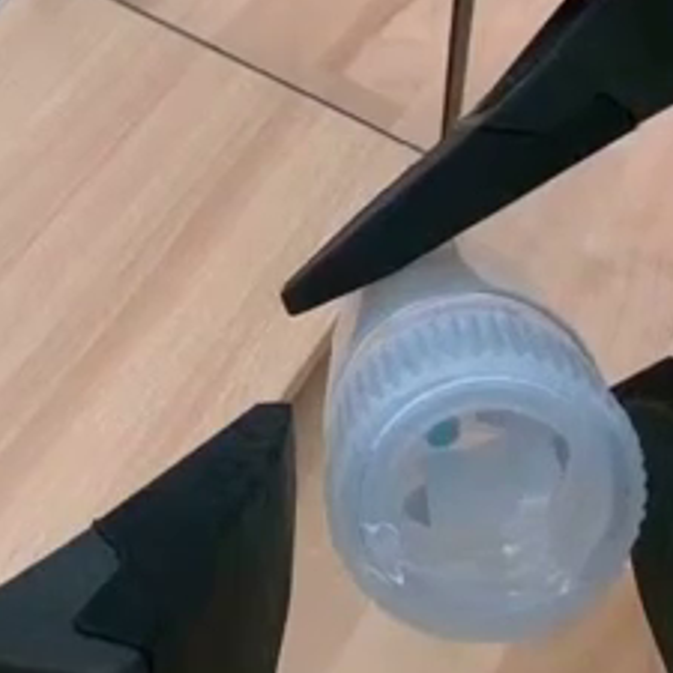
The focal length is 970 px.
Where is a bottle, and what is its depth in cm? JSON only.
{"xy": [486, 450], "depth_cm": 9.3}
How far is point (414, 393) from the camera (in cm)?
9.0
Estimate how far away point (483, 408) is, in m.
0.090
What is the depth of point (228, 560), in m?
0.073
